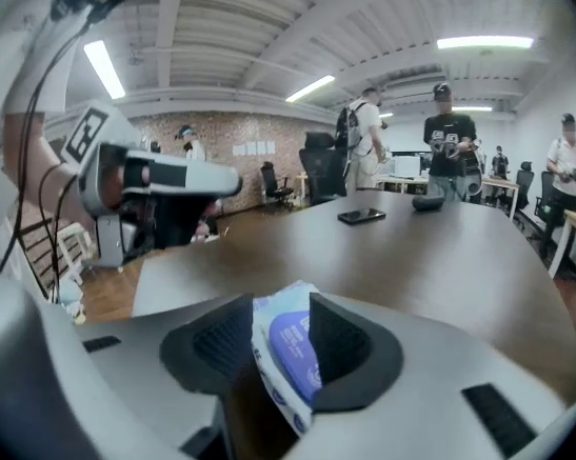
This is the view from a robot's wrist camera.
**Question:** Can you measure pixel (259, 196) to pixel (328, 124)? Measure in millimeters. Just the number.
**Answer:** 3651

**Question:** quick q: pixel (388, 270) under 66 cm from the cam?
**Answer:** Yes

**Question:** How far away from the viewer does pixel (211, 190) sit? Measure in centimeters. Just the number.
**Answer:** 12.1

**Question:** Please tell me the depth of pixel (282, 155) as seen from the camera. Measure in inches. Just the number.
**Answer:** 160.5

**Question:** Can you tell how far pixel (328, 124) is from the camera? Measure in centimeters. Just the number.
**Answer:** 482.8

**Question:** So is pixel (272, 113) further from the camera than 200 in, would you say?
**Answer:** No

